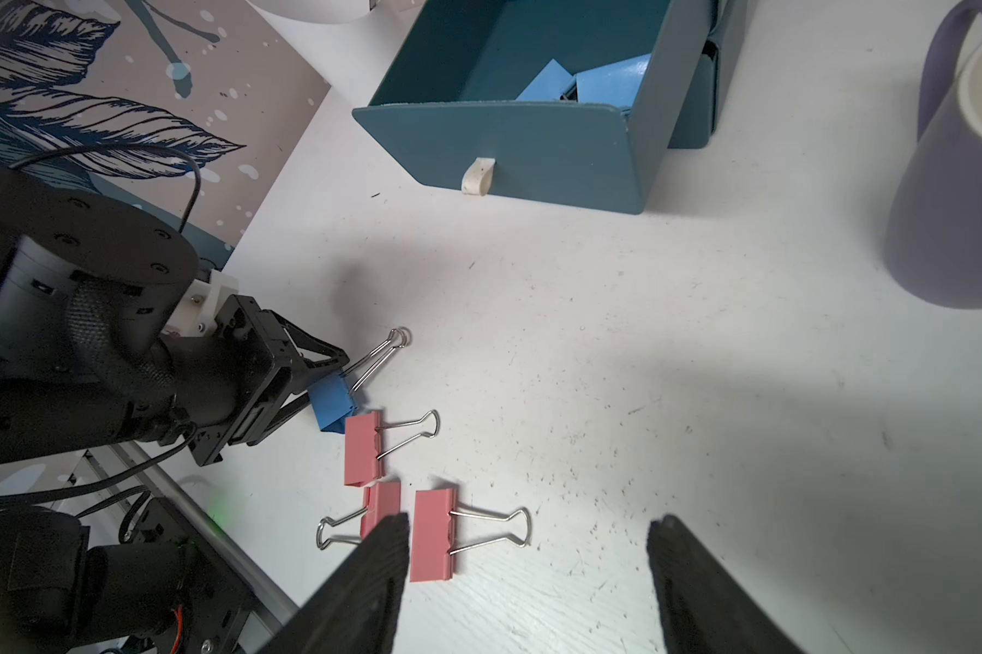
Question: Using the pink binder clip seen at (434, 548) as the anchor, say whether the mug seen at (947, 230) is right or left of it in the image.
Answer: Right.

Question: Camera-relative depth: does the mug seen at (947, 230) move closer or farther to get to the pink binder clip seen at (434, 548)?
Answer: Farther.

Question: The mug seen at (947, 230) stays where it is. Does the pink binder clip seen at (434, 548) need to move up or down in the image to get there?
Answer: Up.

